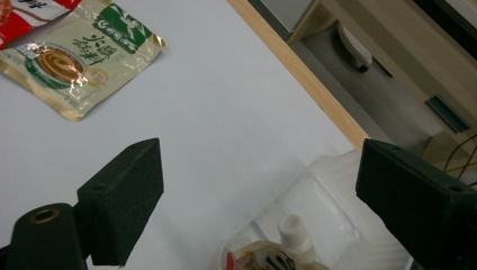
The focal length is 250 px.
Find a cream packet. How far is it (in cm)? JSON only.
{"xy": [79, 60], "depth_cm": 31.1}
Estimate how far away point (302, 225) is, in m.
0.15
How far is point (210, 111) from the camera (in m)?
0.37
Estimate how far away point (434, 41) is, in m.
1.08
